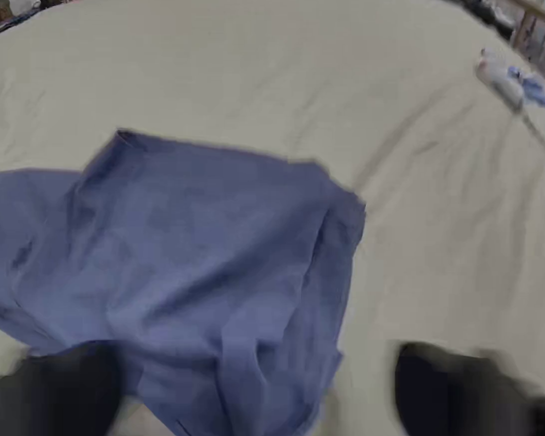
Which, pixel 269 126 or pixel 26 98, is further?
pixel 26 98

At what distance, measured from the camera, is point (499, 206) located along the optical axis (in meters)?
0.21

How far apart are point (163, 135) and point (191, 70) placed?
127 mm

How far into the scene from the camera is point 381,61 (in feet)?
1.13

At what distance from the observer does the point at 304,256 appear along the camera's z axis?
0.17 meters

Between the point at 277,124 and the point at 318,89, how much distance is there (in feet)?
0.26

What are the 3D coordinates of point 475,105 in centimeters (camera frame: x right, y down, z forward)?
(27.5, -14.8, 30.0)

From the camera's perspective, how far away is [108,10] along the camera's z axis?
541 mm

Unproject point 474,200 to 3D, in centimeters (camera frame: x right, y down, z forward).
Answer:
(18.0, -1.5, 21.3)

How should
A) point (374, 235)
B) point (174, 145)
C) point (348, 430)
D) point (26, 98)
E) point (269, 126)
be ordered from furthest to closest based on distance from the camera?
point (26, 98), point (269, 126), point (174, 145), point (374, 235), point (348, 430)

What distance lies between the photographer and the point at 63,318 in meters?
0.14

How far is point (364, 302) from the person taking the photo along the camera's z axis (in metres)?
0.17

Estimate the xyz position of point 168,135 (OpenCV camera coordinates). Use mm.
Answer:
(-98, -78, 250)

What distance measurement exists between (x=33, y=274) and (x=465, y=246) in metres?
0.33

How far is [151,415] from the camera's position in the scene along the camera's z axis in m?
0.12

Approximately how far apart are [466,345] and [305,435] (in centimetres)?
11.6

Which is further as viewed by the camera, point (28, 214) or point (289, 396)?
point (28, 214)

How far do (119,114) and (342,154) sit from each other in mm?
240

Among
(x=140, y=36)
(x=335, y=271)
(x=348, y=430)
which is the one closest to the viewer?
(x=348, y=430)

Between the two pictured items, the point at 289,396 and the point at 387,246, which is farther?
the point at 387,246

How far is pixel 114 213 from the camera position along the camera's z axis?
0.19 meters

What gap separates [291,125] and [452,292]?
0.20 metres

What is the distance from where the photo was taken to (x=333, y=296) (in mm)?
165
